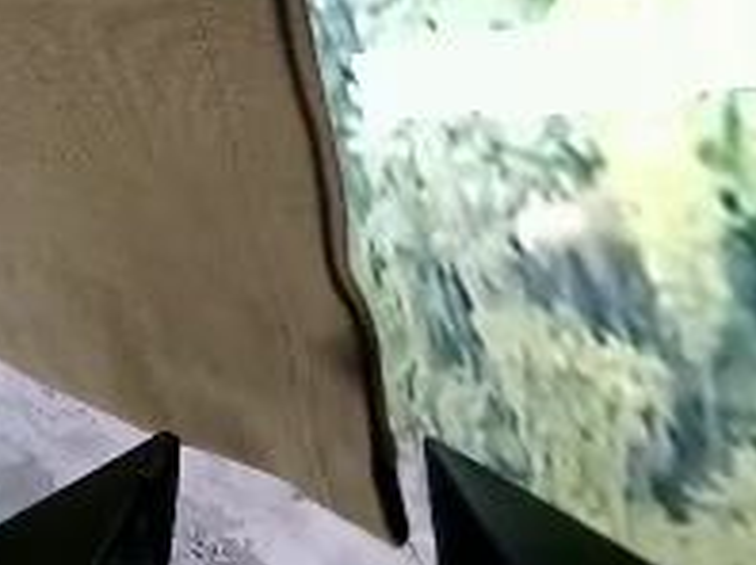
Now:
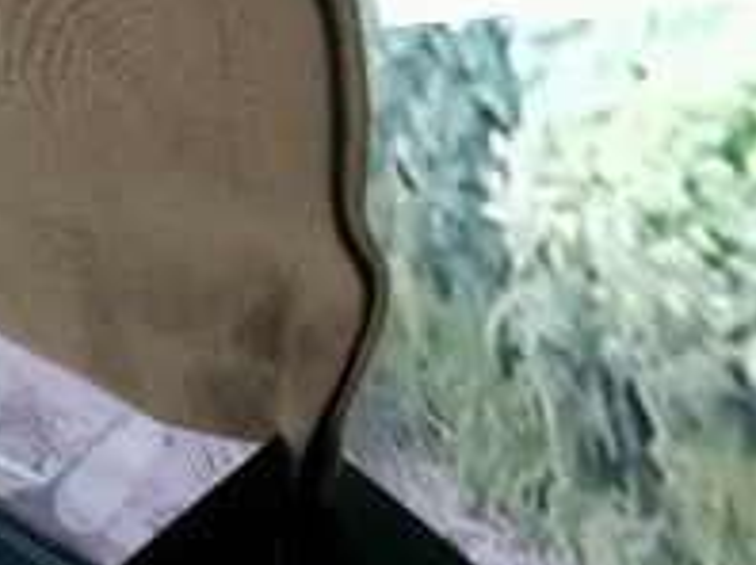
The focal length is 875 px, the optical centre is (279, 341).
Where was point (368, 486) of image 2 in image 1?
on the gripper
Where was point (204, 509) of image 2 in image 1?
on the gripper
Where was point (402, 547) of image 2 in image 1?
on the gripper
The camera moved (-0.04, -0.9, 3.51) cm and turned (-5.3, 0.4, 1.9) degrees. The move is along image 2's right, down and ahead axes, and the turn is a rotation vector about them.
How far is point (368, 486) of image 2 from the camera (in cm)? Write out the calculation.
In image 1: it moves with the camera, so can't triangulate
Depth ~ 13.7 cm
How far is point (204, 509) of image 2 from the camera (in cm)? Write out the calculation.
In image 1: it moves with the camera, so can't triangulate
Depth ~ 12.5 cm
